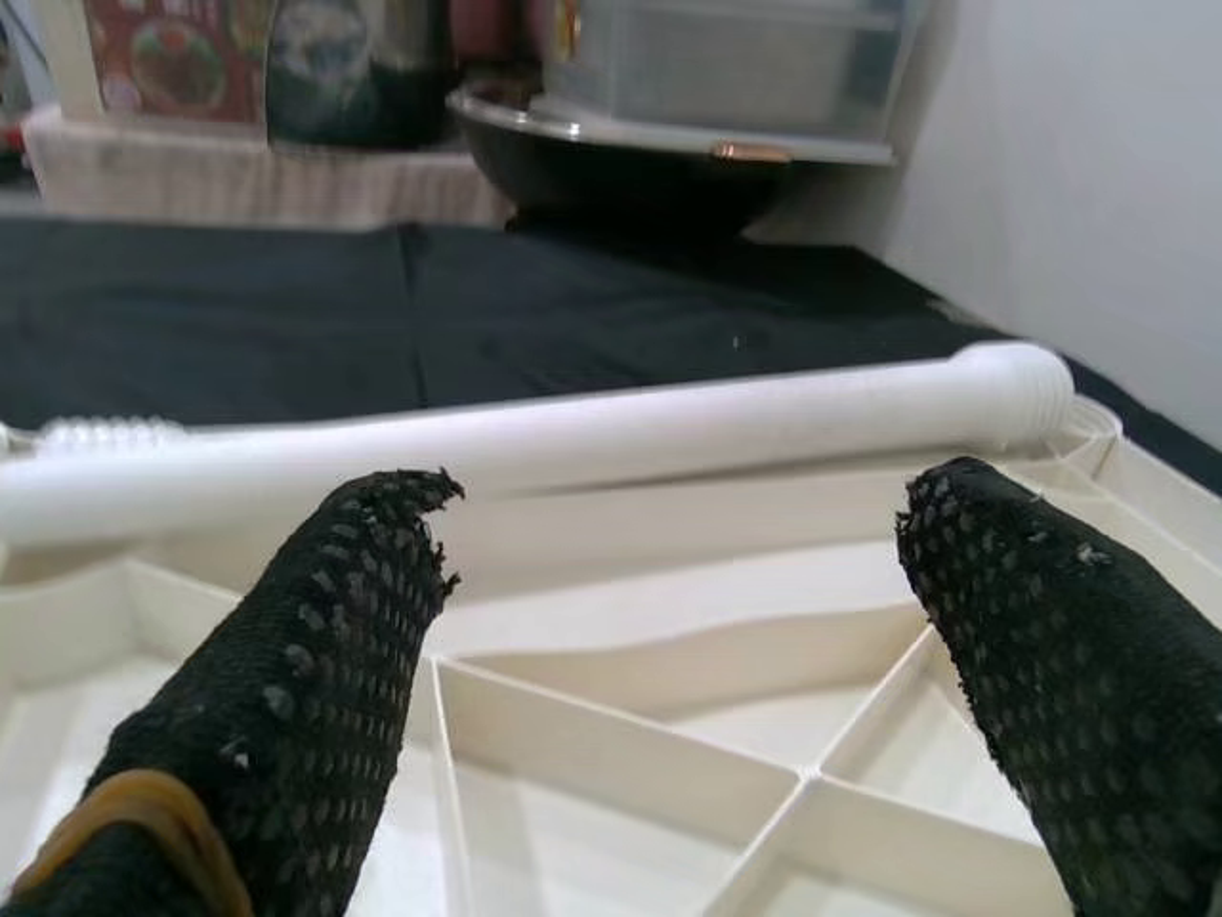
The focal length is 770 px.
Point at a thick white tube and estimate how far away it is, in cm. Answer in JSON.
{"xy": [990, 396], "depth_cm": 32.0}
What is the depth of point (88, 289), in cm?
45.4
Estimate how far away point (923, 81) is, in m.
0.649
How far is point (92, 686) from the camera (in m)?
0.203
